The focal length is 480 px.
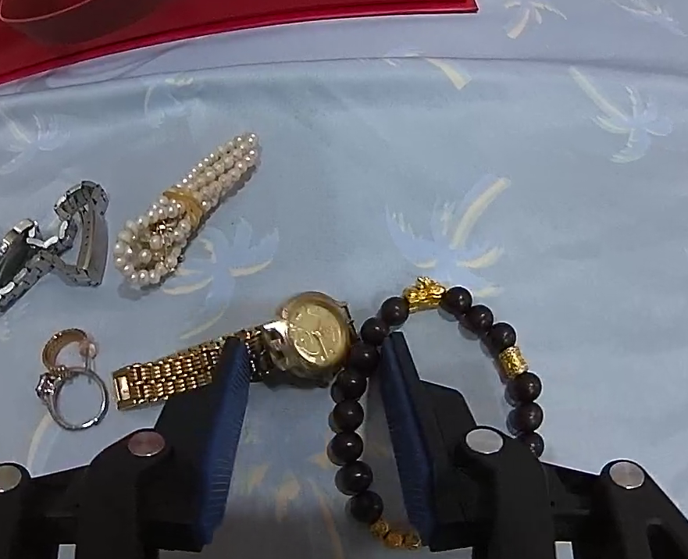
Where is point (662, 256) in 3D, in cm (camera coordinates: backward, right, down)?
(-13.6, 10.6, -0.5)

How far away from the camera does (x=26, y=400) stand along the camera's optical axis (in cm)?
12.9

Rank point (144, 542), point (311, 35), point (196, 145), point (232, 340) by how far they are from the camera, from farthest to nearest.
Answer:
point (311, 35)
point (196, 145)
point (232, 340)
point (144, 542)

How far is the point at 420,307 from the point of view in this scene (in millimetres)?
135

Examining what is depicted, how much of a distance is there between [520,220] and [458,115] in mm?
47

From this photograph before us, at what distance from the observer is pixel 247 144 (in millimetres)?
158

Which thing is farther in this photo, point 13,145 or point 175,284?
point 13,145

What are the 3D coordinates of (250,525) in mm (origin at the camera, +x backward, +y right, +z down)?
(-111, -23, 63)

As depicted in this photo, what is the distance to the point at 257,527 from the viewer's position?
0.363 ft

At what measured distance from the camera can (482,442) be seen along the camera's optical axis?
3.02 inches

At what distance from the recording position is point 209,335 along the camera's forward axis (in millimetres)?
137

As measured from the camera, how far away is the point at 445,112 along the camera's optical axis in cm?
16.5

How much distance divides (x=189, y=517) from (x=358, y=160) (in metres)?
0.127

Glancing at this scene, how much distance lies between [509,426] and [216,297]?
0.091 meters

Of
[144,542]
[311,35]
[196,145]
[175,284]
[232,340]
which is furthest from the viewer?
[311,35]

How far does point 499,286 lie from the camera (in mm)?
137

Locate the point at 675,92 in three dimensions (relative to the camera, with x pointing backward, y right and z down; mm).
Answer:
(-166, 149, -78)

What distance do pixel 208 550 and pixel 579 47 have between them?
245 millimetres

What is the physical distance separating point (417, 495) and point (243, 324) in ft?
0.256

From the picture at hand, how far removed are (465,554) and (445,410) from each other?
0.154 feet

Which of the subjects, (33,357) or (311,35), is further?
(311,35)

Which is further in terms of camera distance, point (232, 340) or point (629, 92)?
point (629, 92)

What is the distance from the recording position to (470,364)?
127mm
